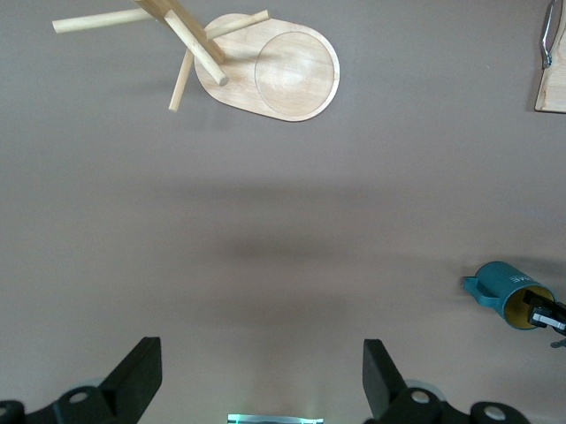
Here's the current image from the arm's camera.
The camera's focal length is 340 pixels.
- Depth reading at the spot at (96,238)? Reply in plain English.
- Measured from the camera, the spot at (96,238) is 59.4 cm away.
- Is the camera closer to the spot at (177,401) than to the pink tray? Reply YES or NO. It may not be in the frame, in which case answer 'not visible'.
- not visible
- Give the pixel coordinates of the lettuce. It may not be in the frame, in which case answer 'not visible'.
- not visible
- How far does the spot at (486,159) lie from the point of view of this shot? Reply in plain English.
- The distance from the camera to the spot at (486,159) comes out to 55.4 cm.
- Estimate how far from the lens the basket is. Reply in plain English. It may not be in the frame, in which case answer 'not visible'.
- not visible
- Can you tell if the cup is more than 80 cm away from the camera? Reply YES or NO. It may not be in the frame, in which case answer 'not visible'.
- NO
